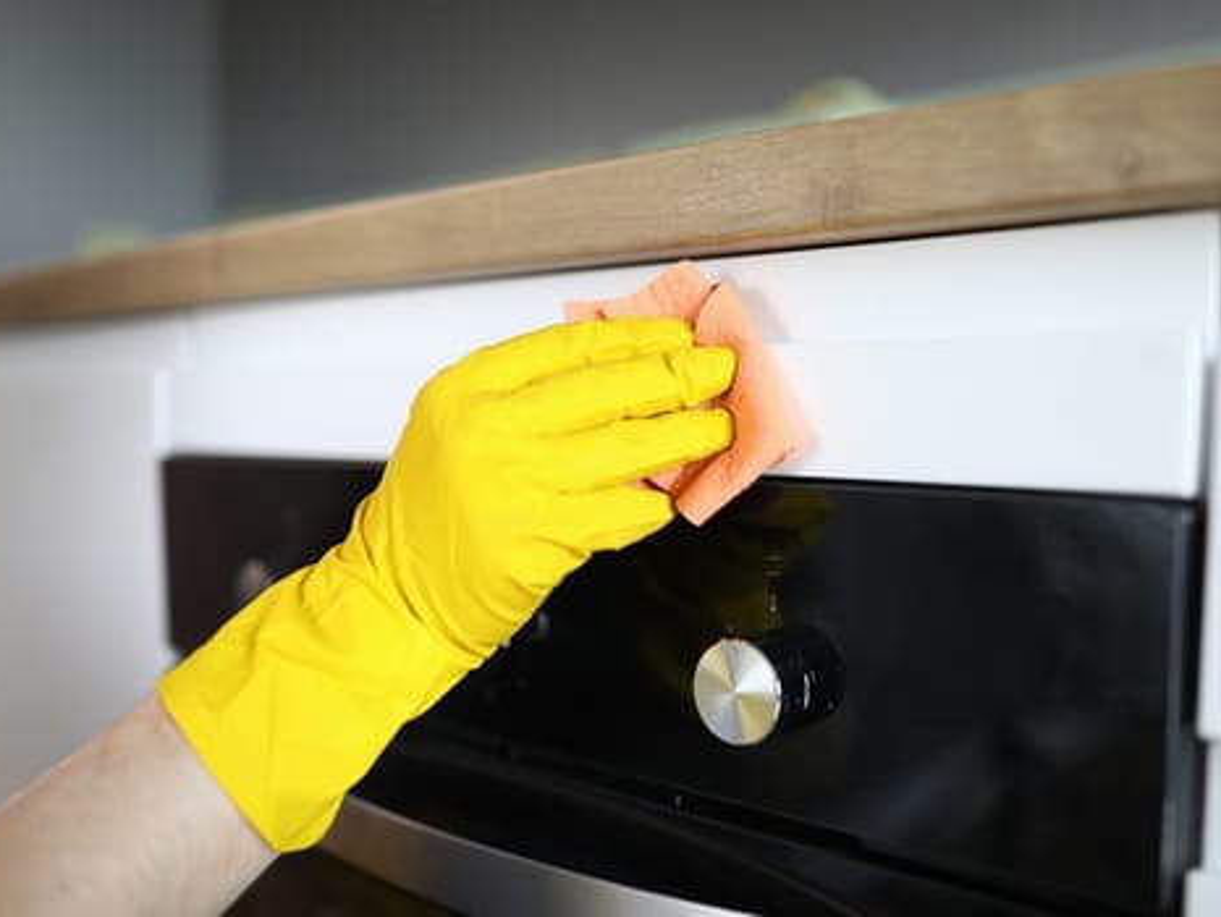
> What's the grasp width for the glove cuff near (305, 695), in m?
Roughly 0.107 m
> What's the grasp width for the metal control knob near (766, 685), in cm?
Roughly 3.9 cm
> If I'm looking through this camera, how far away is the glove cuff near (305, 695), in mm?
Roughly 597 mm
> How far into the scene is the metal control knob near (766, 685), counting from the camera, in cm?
Roughly 56.2 cm
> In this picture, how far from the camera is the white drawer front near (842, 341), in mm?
Roughly 595 mm
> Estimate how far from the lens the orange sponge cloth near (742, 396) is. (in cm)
Roughly 59.6 cm
